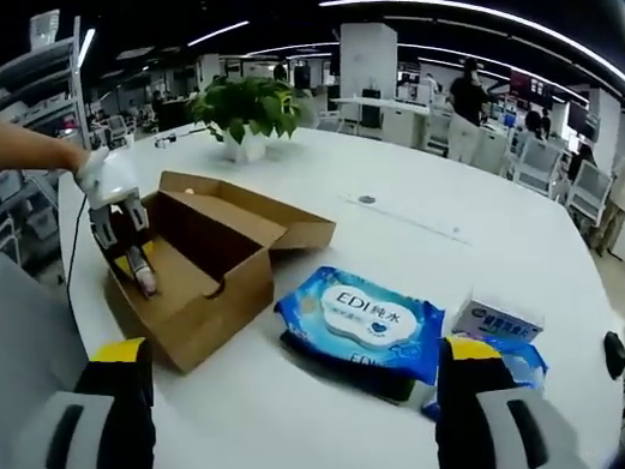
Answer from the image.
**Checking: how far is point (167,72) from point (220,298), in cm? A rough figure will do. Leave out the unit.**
681

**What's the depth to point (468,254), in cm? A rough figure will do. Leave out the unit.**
40

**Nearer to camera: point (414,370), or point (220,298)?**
point (414,370)

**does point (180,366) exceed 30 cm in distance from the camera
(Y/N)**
N

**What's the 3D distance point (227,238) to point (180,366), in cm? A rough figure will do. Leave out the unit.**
17

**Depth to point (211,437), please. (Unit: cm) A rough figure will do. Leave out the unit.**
17

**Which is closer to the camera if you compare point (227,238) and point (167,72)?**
point (227,238)

